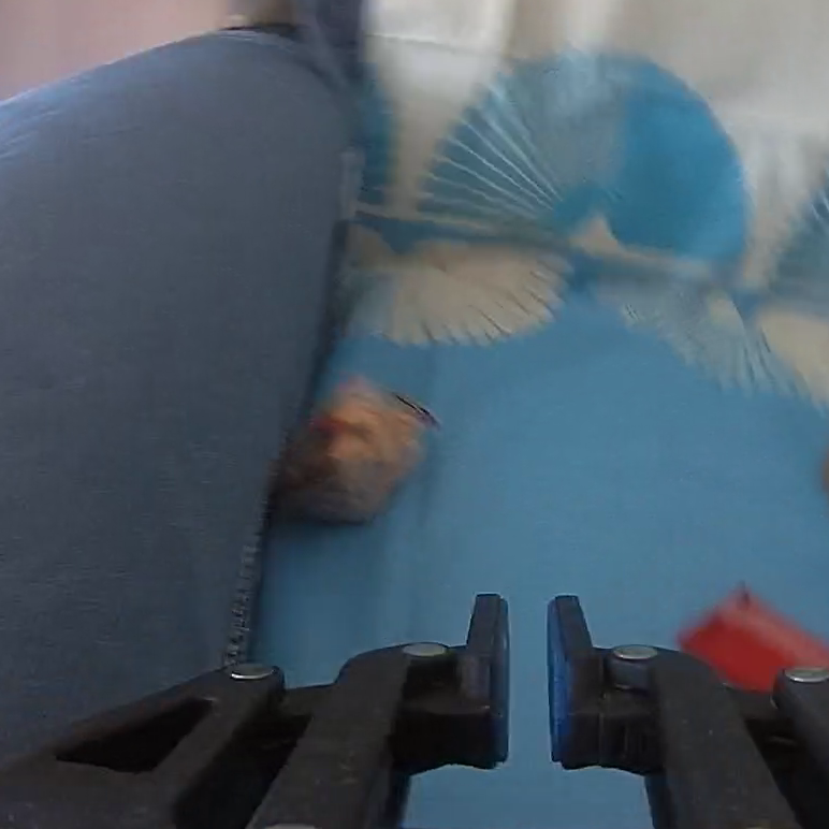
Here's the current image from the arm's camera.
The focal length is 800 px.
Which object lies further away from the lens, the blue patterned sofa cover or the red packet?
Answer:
The blue patterned sofa cover.
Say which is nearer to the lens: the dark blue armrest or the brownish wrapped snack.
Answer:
The dark blue armrest.
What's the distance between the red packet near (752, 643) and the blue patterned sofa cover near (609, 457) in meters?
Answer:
0.144 meters.
